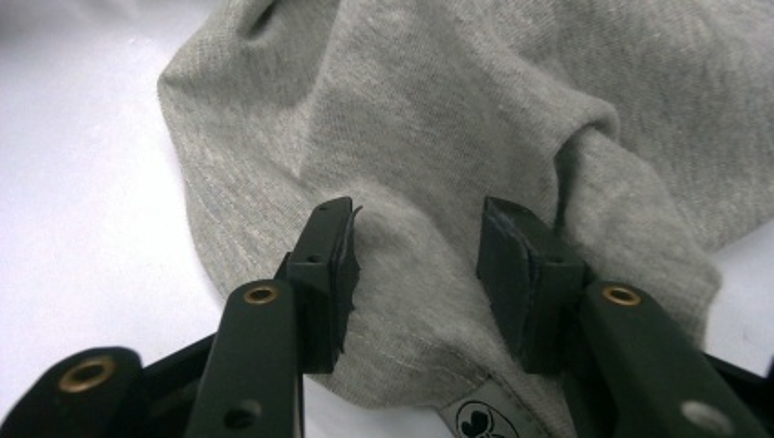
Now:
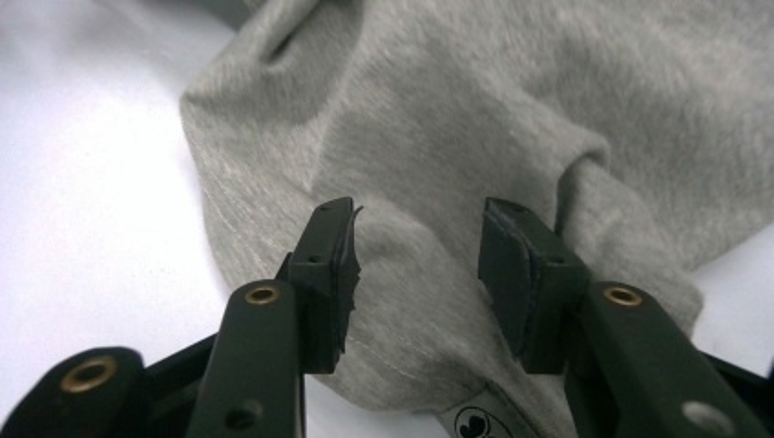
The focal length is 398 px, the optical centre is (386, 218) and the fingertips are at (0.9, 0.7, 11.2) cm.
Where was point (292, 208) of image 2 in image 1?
[279, 197]
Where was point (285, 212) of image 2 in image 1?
[272, 201]
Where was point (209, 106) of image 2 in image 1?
[188, 89]
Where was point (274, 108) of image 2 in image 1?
[259, 88]
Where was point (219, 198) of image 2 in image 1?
[201, 186]
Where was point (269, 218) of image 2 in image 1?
[254, 207]
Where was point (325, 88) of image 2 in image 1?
[313, 67]
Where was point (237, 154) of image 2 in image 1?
[219, 139]
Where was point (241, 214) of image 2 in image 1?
[224, 203]
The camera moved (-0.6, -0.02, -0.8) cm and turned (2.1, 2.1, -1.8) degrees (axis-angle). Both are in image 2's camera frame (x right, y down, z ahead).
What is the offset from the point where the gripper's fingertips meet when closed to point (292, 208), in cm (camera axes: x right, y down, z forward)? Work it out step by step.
In image 1: (279, 197)
Lens distortion: small
With the camera's turn undone = (279, 197) rotated by (-2.1, -2.1, 1.8) degrees = (264, 208)
Shift in x = 264 - 292 = -28 px
Pixels from centre = 264 - 386 = -122 px
Depth = (focal length · move right - pixels from centre · move ahead) / shift = (398 · (-0.6) - (-122) · (-0.8)) / (-28) = (-238.8 - 97.6) / (-28) = -336.4 / (-28) = 12.0 cm
Right of the camera = (x - centre x) · depth / focal length = (292 - 386) · 12.0 / 398 = -2.8 cm
Down from the camera = (y - centre y) · depth / focal length = (208 - 218) · 12.0 / 398 = -0.3 cm
Offset = (right, down, depth) - fingertips = (-2.8, -0.3, 12.0) - (0.9, 0.7, 11.2) = (-3.7, -1.0, 0.8) cm
Would closing now pinch that exact spot? maybe
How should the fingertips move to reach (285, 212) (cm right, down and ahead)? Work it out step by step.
In image 1: (272, 201)
Lens distortion: small
With the camera's turn undone = (272, 201) rotated by (-2.1, -2.1, 1.8) degrees = (257, 212)
Shift in x = 257 - 285 = -28 px
Pixels from centre = 257 - 386 = -129 px
Depth = (focal length · move right - pixels from centre · move ahead) / shift = (398 · (-0.6) - (-129) · (-0.8)) / (-28) = (-238.8 - 103.2) / (-28) = -342 / (-28) = 12.2 cm
Right of the camera = (x - centre x) · depth / focal length = (285 - 386) · 12.2 / 398 = -3.1 cm
Down from the camera = (y - centre y) · depth / focal length = (212 - 218) · 12.2 / 398 = -0.2 cm
Offset = (right, down, depth) - fingertips = (-3.1, -0.2, 12.2) - (0.9, 0.7, 11.2) = (-4.0, -0.9, 1.0) cm
Would closing now pinch that exact spot? maybe
